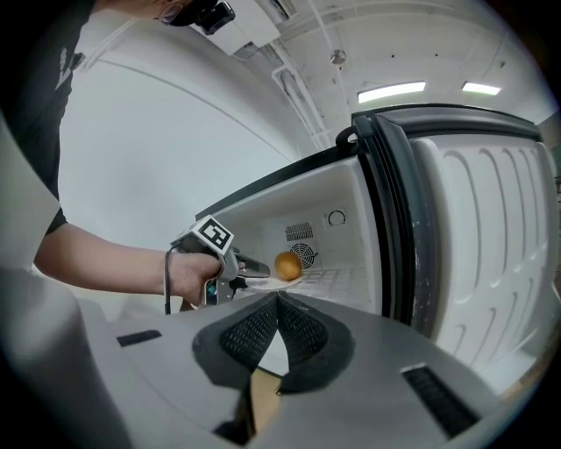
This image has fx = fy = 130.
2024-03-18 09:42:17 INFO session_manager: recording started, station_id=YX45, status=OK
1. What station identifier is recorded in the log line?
The station identifier recorded in the log line is YX45.
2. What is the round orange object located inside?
The round orange object is inside a white-lined refrigerator or freezer compartment.
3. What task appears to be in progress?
Handling an item in an open cooling appliance with hand-held grippers.
4. Relative to the camera, is the food @ [287, 264] farther off than the point at [254, 230]? (Y/N)
N
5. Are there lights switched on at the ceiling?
Yes, ceiling lights are on.
